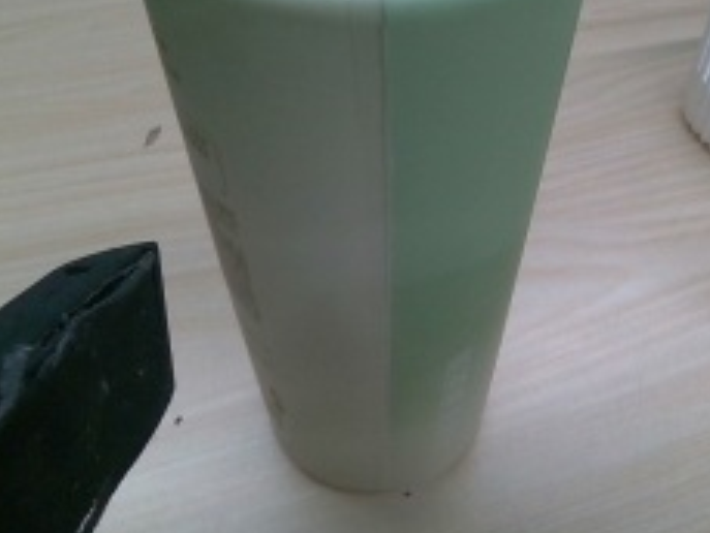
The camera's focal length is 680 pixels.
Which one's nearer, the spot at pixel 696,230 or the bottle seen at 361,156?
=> The bottle seen at 361,156.
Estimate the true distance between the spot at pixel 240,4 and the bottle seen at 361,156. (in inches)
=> 1.2 inches.
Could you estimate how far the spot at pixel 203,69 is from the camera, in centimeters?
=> 10.6 centimeters.
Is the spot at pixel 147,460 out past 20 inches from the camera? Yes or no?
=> No.
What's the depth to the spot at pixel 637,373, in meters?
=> 0.251 meters.
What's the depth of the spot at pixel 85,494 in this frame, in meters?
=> 0.078 meters.
